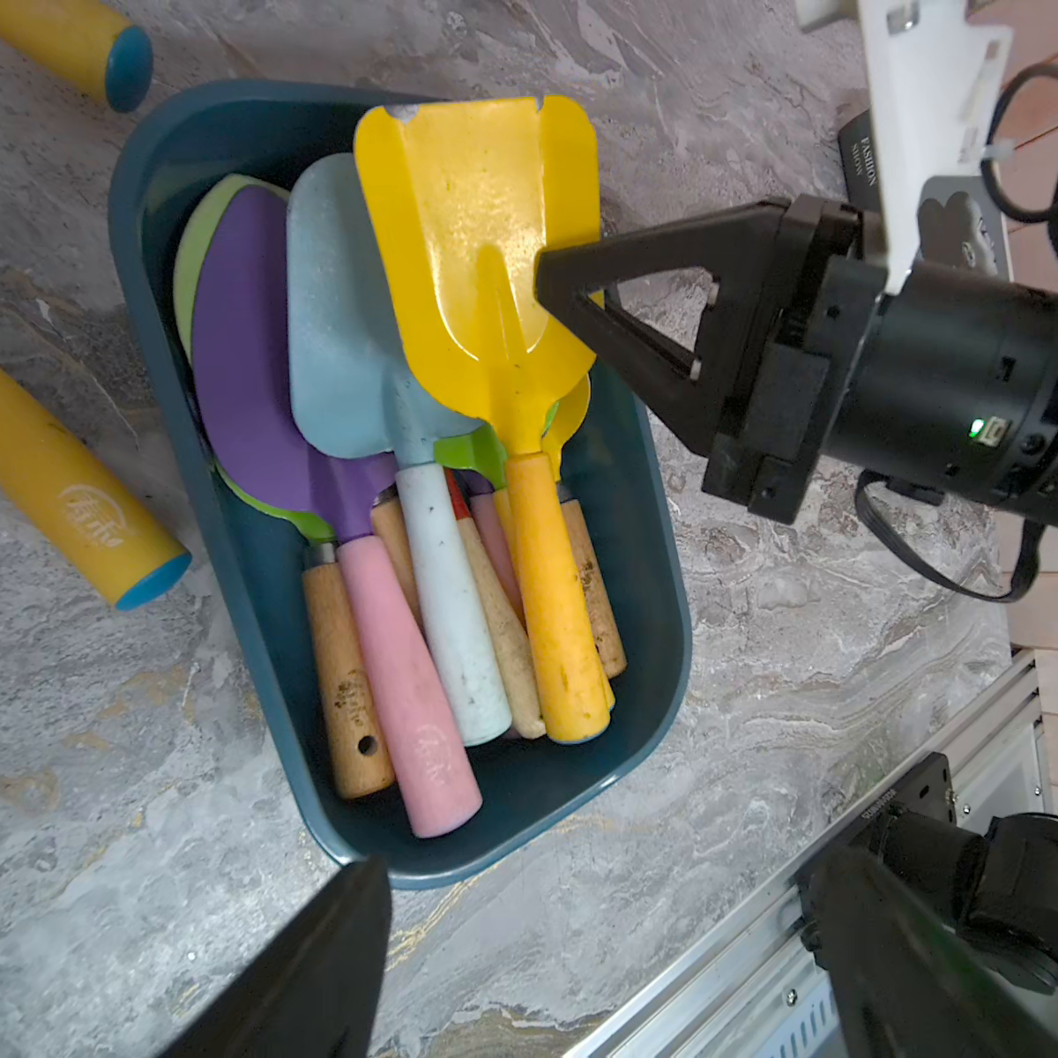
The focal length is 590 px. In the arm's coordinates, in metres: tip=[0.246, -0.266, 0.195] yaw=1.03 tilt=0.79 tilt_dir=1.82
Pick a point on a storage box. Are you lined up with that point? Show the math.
Storage box: pixel (142, 237)
Spot straight below the gripper: (383, 723)
Error right in the image ≈ -0.070 m
Error up in the image ≈ 0.133 m
Image right, in the arm's axes = (cos(yaw), sin(yaw)) = (cos(1.03), sin(1.03)) = (0.515, 0.857)
Image up, in the arm's axes = (-sin(yaw), cos(yaw)) = (-0.857, 0.515)
Move = error right × image right + error up × image up = -0.070 × (0.515, 0.857) + 0.133 × (-0.857, 0.515) = (-0.150, 0.009) m
Target = tip + move = (0.246, -0.266) + (-0.150, 0.009) = (0.096, -0.257) m
Length of the move = √((-0.150)² + 0.009²) = 0.150 m
Lined up (within 0.02 m)? 0.150 ≥ 0.02, so no
